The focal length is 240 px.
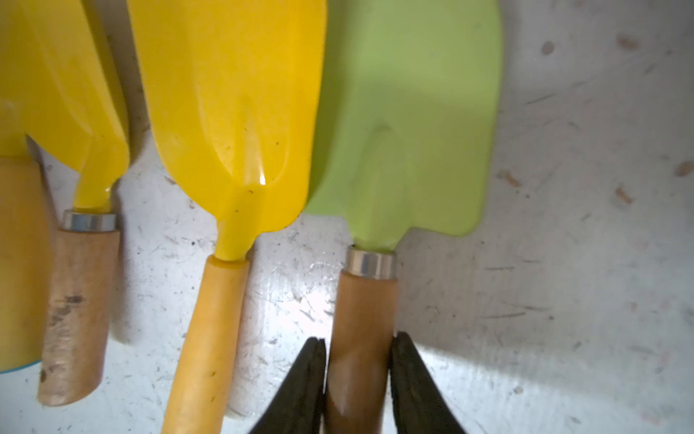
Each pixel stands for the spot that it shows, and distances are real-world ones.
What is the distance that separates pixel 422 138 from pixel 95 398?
0.802 feet

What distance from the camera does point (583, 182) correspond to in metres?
0.083

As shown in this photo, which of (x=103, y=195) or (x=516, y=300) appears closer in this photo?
(x=516, y=300)

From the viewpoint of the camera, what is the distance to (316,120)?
3.34 inches

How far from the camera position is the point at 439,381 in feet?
0.345

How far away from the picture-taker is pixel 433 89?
0.080 metres

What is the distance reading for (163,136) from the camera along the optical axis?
9.4 centimetres

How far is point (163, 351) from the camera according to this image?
0.449ft

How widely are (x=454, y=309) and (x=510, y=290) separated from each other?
0.072ft

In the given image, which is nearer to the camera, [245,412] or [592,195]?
[592,195]

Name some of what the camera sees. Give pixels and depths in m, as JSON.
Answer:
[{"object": "slim yellow shovel", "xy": [232, 113], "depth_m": 0.089}, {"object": "lime shovel", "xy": [409, 124], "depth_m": 0.082}]

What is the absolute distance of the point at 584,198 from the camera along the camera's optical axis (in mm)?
84

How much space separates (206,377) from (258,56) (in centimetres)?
12.1

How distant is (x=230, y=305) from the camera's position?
10.4cm

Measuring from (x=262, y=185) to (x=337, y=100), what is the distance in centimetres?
4.3

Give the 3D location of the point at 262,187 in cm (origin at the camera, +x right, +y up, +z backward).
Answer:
(-3.7, 0.9, -9.9)

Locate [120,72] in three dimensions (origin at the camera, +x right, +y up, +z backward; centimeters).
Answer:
(-10.9, 6.1, -11.4)

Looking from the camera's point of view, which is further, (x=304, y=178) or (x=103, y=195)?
(x=103, y=195)
